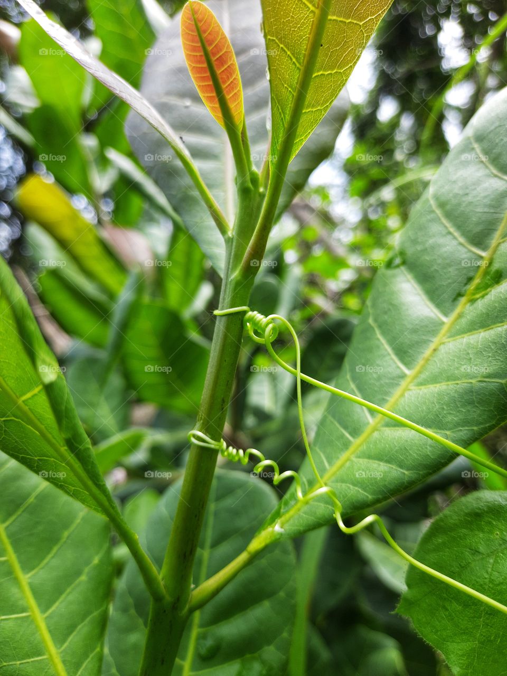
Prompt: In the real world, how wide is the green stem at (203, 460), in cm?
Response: 0.7 centimetres

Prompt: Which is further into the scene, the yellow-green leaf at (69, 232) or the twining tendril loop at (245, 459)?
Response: the yellow-green leaf

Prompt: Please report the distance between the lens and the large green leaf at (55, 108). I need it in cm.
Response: 30.0 centimetres

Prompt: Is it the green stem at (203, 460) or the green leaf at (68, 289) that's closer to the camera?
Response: the green stem

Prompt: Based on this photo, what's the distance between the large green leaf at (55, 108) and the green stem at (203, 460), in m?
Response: 0.208 metres

